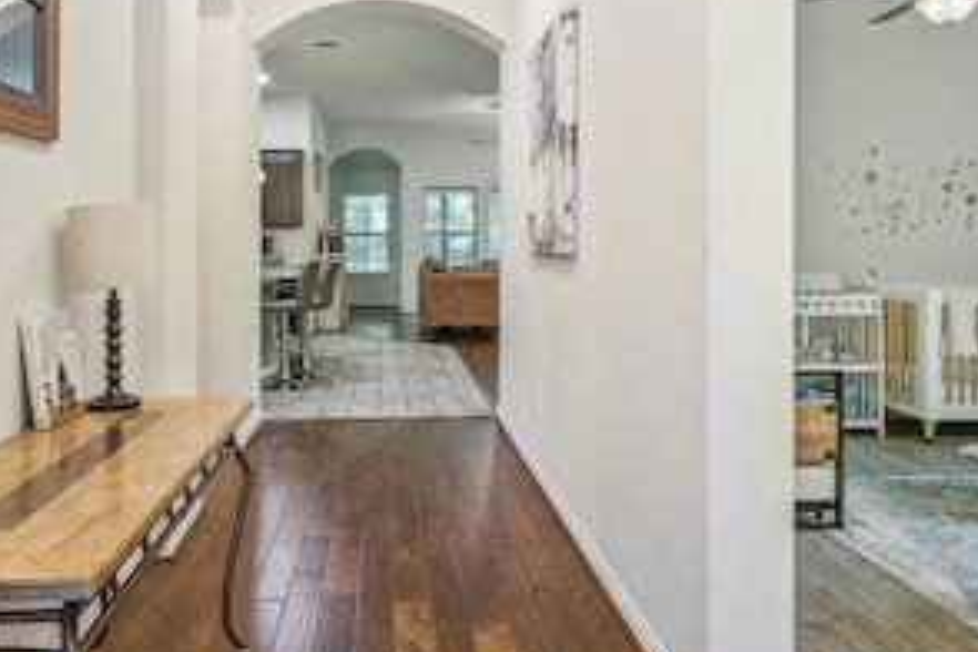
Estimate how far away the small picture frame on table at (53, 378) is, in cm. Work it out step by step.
Edge pixels: (37, 313), (48, 427)
Real size ≈ 29.0 cm
Size in the image = √((48 − 37)² + (427 − 313)²) = 115 px
Focal length ≈ 930 px
Depth = focal length × real size / size in the image = 930 × 29.0 / 115 = 234.5 cm
